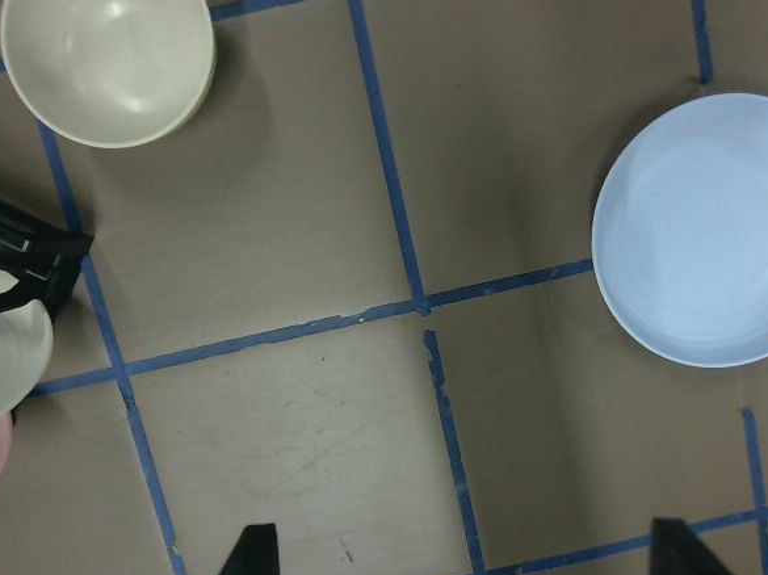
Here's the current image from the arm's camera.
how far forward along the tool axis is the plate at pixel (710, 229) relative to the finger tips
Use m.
0.323m along the approach axis.
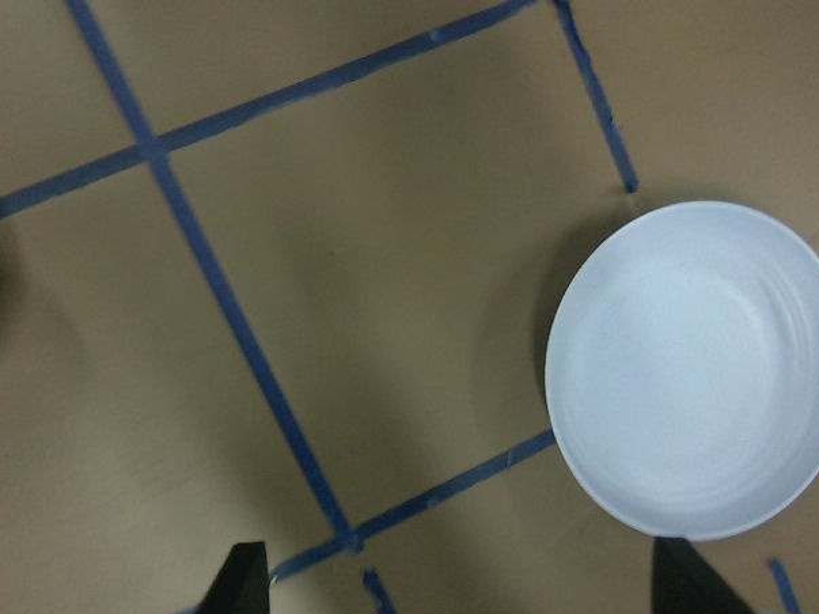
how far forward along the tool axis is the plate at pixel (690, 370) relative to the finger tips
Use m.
0.234m along the approach axis.
